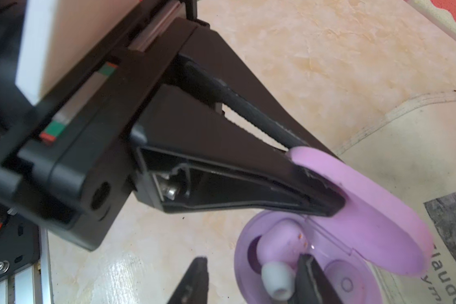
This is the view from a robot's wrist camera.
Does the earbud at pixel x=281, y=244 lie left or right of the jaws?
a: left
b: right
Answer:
b
